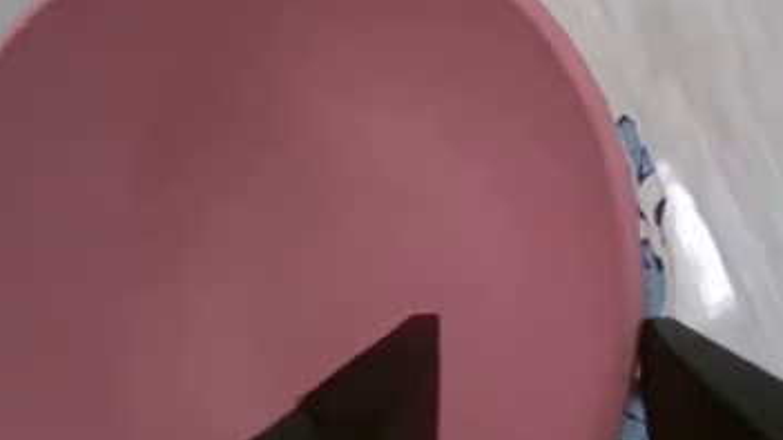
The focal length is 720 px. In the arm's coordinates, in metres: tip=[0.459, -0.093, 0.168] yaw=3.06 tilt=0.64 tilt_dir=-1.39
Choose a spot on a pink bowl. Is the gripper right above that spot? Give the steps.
Pink bowl: pixel (275, 152)
Spot straight below the gripper: (575, 384)
Offset right in the picture ≈ -0.070 m
Offset up in the picture ≈ 0.055 m
Picture right, in the arm's axes = (cos(yaw), sin(yaw)) = (cos(3.06), sin(3.06)) = (-0.997, 0.082)
Picture up, in the arm's axes = (-sin(yaw), cos(yaw)) = (-0.082, -0.997)
Move = offset right · picture right + offset up · picture up = -0.070 · (-0.997, 0.082) + 0.055 · (-0.082, -0.997) = (0.065, -0.061) m
Goal = tip + move = (0.459, -0.093) + (0.065, -0.061) = (0.524, -0.154) m
Length of the move = √(0.065² + (-0.061)²) = 0.089 m
Lined up (within 0.02 m)? 0.089 ≥ 0.02, so no
